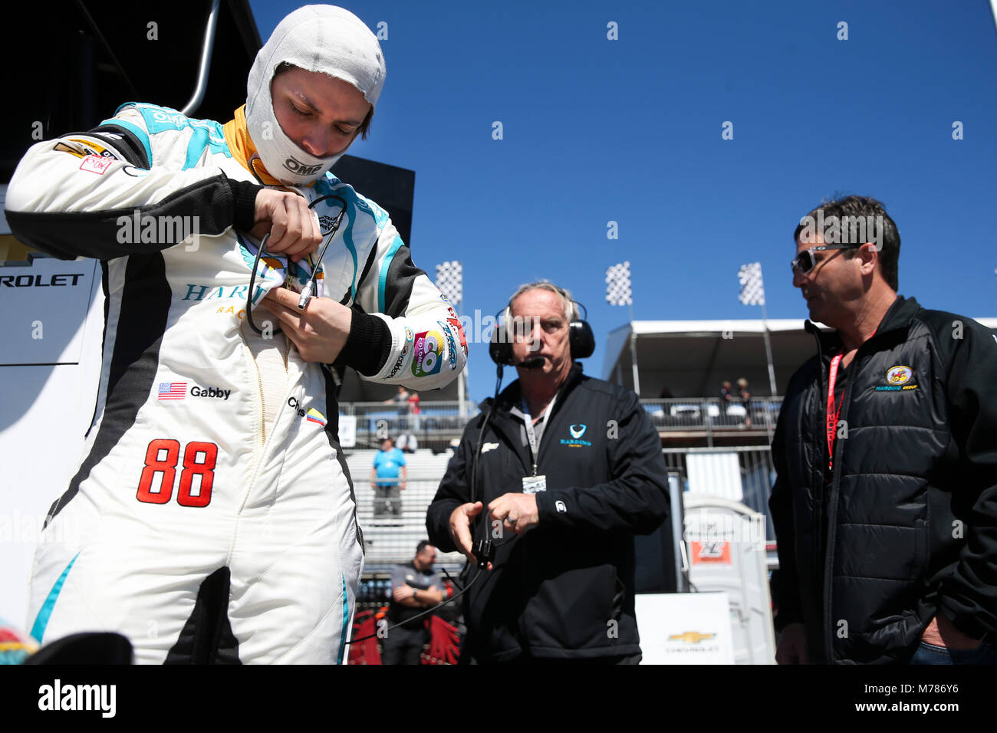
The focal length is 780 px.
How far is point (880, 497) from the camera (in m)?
1.352
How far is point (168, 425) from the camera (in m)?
0.941
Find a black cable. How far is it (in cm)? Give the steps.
Pixel: (314, 268)
Edge pixels: (246, 318), (342, 198)
Size in pixels = √((342 - 246)² + (318 - 198)²) = 154 px
Real size ≈ 21.6 cm
Distance from the camera = focal length · real size / size in pixels = 780 · 21.6 / 154 = 109.4 cm
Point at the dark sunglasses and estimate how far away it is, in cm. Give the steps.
Pixel: (808, 259)
Edge pixels: (791, 265), (860, 244)
Size in pixels = √((860 - 791)² + (265 - 244)²) = 72 px
Real size ≈ 15.0 cm
Distance from the camera = focal length · real size / size in pixels = 780 · 15.0 / 72 = 162.5 cm
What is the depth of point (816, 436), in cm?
151.5
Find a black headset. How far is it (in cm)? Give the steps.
Pixel: (574, 330)
Edge pixels: (491, 337), (589, 325)
Size in pixels = √((589 - 491)² + (337 - 325)²) = 99 px
Real size ≈ 24.8 cm
Distance from the camera = focal length · real size / size in pixels = 780 · 24.8 / 99 = 195.4 cm
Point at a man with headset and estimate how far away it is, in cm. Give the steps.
Pixel: (551, 497)
Edge pixels: (548, 662), (554, 285)
Size in pixels = √((554 - 548)² + (662 - 285)²) = 377 px
Real size ≈ 79.6 cm
Distance from the camera = focal length · real size / size in pixels = 780 · 79.6 / 377 = 164.7 cm
